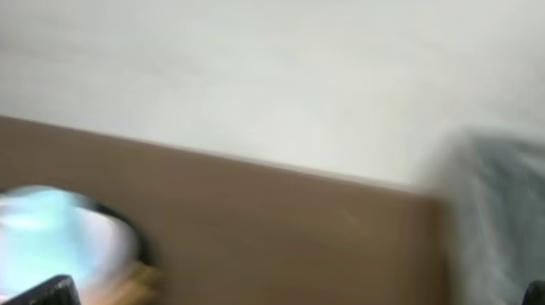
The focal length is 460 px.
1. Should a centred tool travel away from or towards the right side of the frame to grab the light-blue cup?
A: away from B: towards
A
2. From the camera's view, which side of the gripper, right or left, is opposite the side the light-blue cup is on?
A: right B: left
A
